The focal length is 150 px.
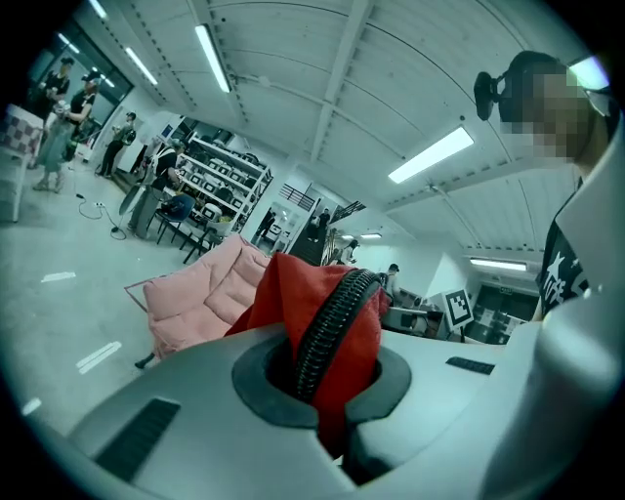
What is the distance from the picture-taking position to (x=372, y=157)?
2240mm

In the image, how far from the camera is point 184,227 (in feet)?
7.20

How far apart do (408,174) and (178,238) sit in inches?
153.88

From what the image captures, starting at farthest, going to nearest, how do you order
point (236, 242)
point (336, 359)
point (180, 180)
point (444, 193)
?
point (180, 180) → point (444, 193) → point (236, 242) → point (336, 359)

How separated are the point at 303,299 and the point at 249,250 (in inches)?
40.79

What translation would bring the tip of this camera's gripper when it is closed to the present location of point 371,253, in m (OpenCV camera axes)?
(2.155, 0.134, 5.013)

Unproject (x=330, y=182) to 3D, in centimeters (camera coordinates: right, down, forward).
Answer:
(42.7, -151.7, 319.4)

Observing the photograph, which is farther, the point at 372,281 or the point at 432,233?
the point at 432,233

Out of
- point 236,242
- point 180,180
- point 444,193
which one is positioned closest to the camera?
point 236,242

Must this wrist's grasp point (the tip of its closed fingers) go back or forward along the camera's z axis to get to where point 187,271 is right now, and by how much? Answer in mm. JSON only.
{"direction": "forward", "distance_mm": 547}

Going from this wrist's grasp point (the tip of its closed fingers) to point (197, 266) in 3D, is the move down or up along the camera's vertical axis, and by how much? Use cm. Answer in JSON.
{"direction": "down", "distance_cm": 5.0}

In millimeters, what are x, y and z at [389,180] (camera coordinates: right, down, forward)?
(1502, -1327, 2531)

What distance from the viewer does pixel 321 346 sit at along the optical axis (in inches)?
2.81

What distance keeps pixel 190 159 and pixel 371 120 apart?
11.178 ft

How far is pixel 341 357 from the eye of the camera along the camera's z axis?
7.0 centimetres

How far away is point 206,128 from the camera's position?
10.641ft

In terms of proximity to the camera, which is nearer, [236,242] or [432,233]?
[236,242]

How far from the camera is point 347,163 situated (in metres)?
2.77

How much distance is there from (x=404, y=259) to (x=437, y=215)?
5.063ft

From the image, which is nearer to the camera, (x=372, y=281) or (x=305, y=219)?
(x=372, y=281)

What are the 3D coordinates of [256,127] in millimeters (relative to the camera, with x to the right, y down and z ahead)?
(-1343, -2931, 2857)

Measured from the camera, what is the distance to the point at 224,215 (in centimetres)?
261.6

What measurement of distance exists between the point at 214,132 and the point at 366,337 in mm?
5710

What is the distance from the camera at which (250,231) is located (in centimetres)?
303.0

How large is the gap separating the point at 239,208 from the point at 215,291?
6.827ft

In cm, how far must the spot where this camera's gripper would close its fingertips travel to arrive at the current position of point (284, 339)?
3.8

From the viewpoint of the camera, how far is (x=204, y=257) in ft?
2.60
